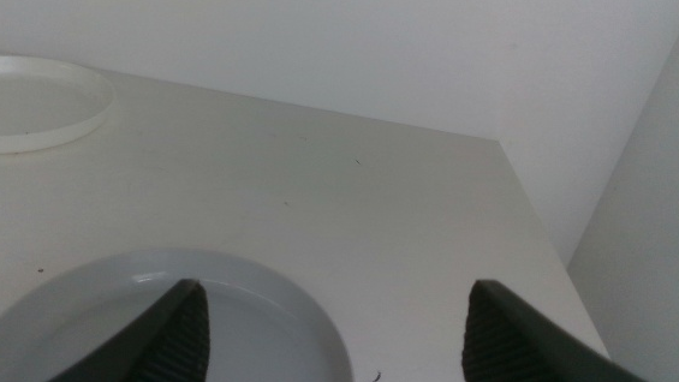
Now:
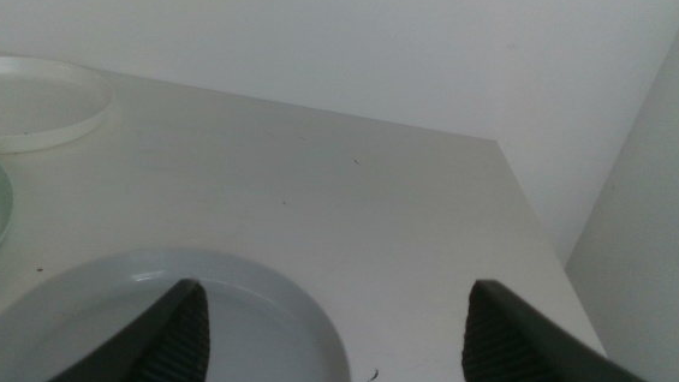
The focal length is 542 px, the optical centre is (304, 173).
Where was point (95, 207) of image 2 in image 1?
[96, 207]
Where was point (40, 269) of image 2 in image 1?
[41, 270]
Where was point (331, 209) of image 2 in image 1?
[332, 209]
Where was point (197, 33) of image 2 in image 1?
[198, 32]
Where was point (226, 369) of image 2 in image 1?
[227, 370]
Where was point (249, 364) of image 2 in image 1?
[250, 365]
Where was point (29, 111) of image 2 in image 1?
[30, 110]
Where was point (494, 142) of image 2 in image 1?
[496, 142]
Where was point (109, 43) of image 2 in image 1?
[110, 43]
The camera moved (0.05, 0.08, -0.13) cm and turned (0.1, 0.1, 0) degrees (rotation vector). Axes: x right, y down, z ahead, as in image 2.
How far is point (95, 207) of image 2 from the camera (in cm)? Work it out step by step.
Match in image 1: (96, 207)
Lens distortion: small
Corrected for the turn = (96, 207) rotated by (-0.1, -0.1, 0) degrees = (95, 208)
Shift in y = 208 - 207 = 1 px, too small to triangulate
Depth ≈ 40.5 cm
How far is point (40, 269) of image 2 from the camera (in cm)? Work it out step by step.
Match in image 1: (41, 270)
Lens distortion: small
Corrected for the turn = (41, 270) rotated by (-0.1, -0.1, 0) degrees = (40, 271)
Shift in y = 271 - 269 = 2 px, too small to triangulate
Depth ≈ 33.8 cm
